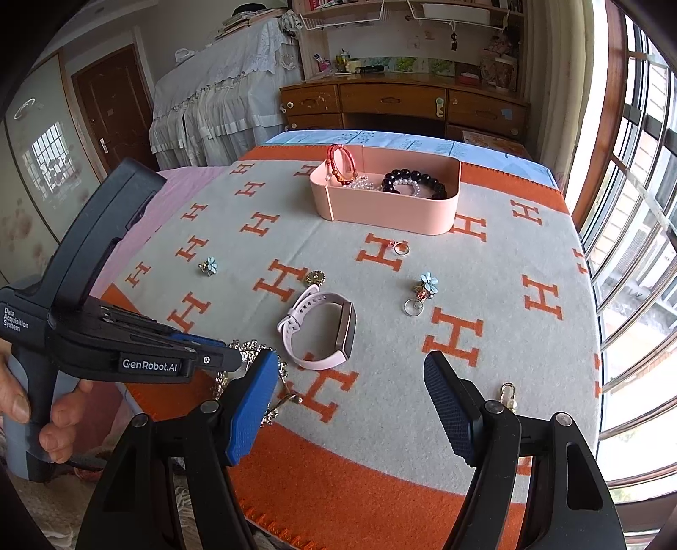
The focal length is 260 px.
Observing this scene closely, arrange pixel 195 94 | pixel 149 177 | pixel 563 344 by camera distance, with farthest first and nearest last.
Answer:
pixel 195 94 → pixel 563 344 → pixel 149 177

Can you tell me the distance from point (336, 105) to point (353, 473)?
133.9cm

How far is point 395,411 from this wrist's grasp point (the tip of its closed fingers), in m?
0.073

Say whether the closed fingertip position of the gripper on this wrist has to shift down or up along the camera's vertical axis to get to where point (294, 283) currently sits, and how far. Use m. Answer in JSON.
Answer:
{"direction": "up", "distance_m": 0.043}

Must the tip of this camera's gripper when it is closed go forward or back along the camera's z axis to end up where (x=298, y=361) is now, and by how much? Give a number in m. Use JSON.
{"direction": "forward", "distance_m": 0.062}

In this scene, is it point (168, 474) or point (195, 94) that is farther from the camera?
point (195, 94)

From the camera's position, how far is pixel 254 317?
0.767ft

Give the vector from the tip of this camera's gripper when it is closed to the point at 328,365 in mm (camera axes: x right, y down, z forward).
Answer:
(-17, 21, 63)

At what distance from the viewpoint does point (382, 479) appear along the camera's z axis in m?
0.141

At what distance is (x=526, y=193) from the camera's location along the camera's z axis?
32.1cm

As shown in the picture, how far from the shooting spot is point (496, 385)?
17.0cm

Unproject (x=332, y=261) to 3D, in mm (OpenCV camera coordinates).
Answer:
(-17, -29, 267)

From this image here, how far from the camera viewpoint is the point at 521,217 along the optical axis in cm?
28.7

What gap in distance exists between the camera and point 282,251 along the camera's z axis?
0.941 ft

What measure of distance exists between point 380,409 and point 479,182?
0.354 meters

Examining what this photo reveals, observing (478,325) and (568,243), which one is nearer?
(478,325)

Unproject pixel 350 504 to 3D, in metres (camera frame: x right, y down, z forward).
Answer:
(0.001, 0.144, 0.131)

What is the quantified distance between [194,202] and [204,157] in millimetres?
1468

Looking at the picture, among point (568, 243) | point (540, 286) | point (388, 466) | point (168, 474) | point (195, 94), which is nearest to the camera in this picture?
point (168, 474)

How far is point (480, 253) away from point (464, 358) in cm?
12.6

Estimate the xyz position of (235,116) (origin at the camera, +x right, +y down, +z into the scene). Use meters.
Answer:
(-0.650, -0.997, 1.140)

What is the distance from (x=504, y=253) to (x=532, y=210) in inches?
4.91

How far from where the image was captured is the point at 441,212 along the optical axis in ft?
0.826

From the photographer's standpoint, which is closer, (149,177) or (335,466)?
(149,177)

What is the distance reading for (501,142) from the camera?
0.708 m

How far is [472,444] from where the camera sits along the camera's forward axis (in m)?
0.061

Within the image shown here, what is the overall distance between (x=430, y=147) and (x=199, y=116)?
1600 mm
